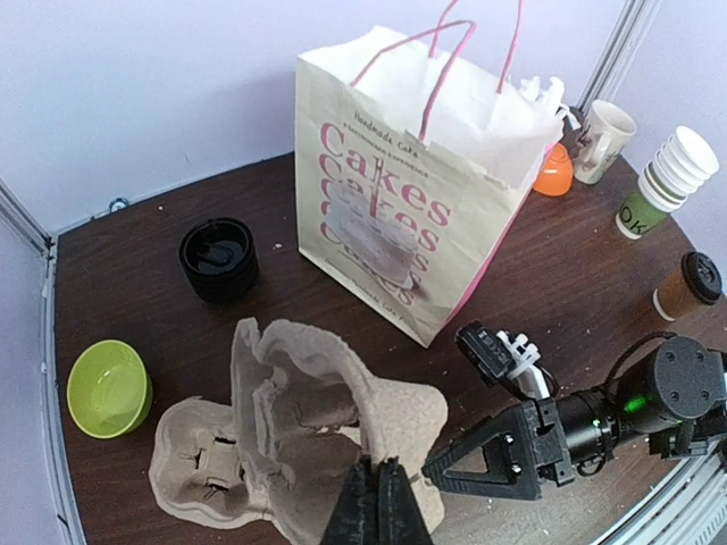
Input: How far is the spot at pixel (73, 162) located from the takeout coffee at (687, 284) in inches? No need to be exact.
Output: 37
Input: Of the takeout coffee at (687, 284) and the spot at pixel (545, 80), which one is farther from the camera?
Output: spot at pixel (545, 80)
Input: I'm trying to figure out if the spot at pixel (477, 401) or the spot at pixel (141, 202) is closer to the camera. Which?
Output: spot at pixel (477, 401)
Input: What's the range from the camera to the spot at pixel (73, 162) in inches? No need to be exact.
Output: 17
Input: Is the spot at pixel (677, 401) set back farther from the camera than the spot at pixel (612, 377)? Yes or no?
Output: No
Input: Along the viewing direction, how far away is the spot at pixel (532, 50) in inches? No need to be exact.
Output: 24
